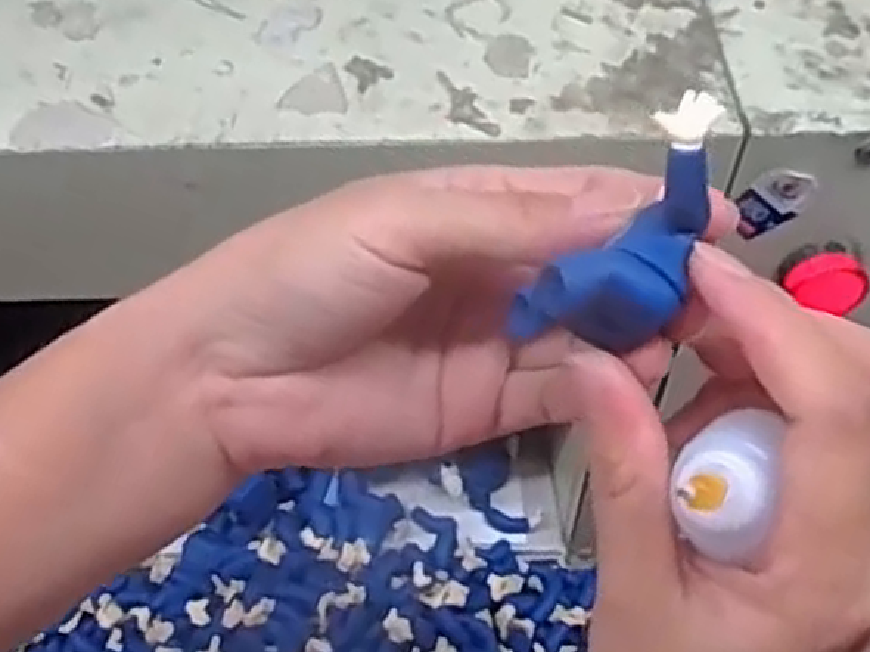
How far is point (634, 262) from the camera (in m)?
0.200
